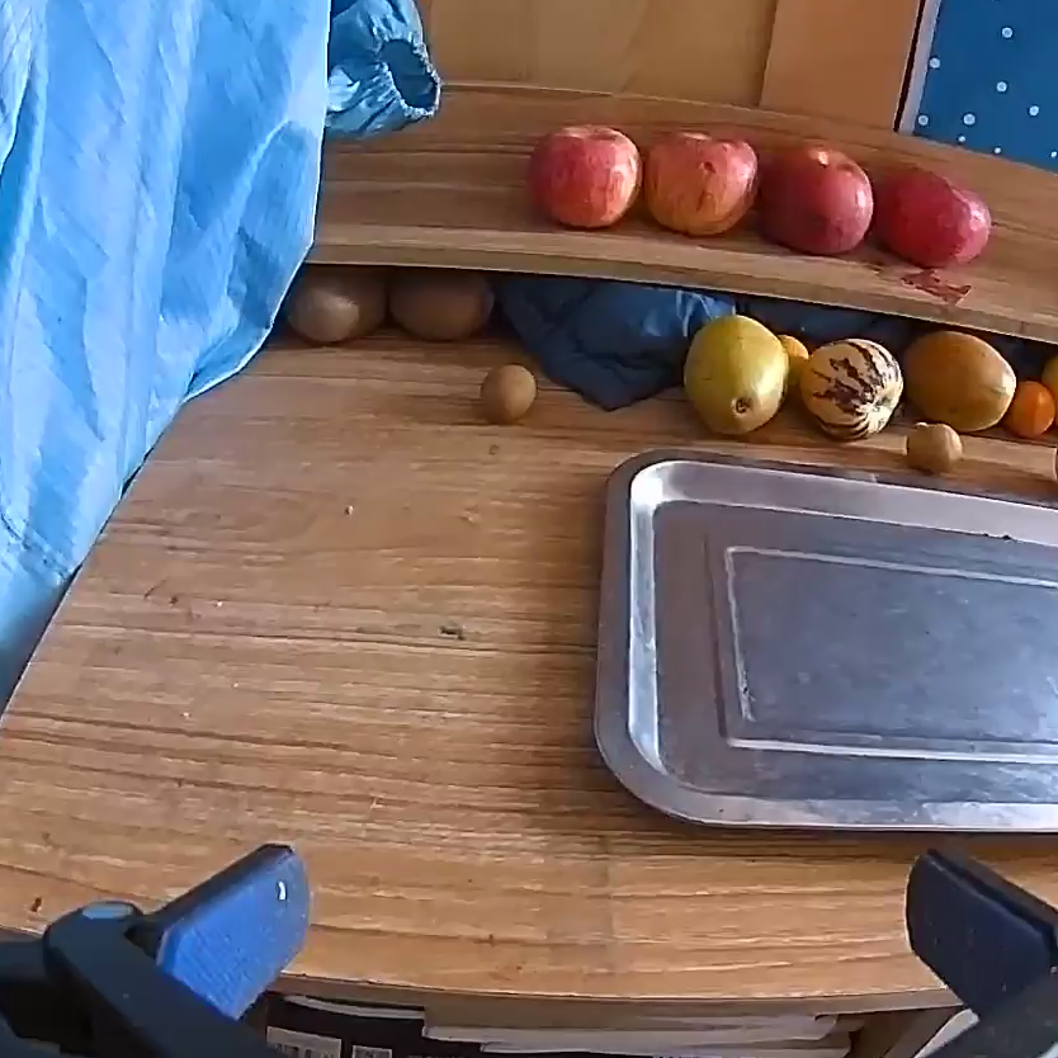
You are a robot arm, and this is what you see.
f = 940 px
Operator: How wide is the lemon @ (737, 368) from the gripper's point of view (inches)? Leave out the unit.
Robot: 2.0
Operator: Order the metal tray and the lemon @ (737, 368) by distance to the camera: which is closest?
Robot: metal tray
